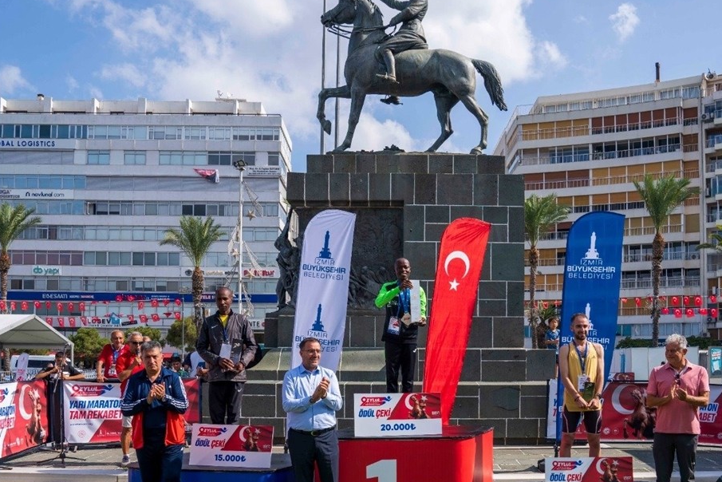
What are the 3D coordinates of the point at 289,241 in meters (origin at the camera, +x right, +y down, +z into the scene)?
(-1.24, 0.01, 14.46)

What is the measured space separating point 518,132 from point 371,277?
63.8 m

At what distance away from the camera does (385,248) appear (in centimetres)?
1389

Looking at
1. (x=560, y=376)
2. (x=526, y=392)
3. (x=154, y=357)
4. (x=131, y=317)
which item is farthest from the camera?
(x=131, y=317)

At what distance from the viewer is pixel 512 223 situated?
45.1 feet

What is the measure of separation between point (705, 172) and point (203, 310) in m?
41.7

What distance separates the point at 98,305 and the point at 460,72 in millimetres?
63019

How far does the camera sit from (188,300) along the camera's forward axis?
71.8 m

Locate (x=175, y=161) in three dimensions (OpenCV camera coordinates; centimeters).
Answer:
(-1639, -703, 7414)

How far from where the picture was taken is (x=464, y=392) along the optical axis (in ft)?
41.4

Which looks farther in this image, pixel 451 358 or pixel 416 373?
pixel 416 373

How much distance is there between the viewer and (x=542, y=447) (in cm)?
1244

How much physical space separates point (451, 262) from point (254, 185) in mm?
64799

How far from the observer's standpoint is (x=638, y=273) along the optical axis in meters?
68.4

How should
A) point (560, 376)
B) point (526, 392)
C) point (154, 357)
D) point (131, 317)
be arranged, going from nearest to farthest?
point (154, 357) < point (560, 376) < point (526, 392) < point (131, 317)

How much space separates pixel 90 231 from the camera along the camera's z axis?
73.7 meters

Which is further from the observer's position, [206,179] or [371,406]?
[206,179]

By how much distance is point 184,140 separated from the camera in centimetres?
7451

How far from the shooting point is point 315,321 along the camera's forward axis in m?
9.24

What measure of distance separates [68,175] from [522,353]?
6815 cm

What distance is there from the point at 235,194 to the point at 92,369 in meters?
21.9

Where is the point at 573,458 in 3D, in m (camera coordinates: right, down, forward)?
(1.87, 1.91, 7.28)

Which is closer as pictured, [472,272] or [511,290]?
[472,272]
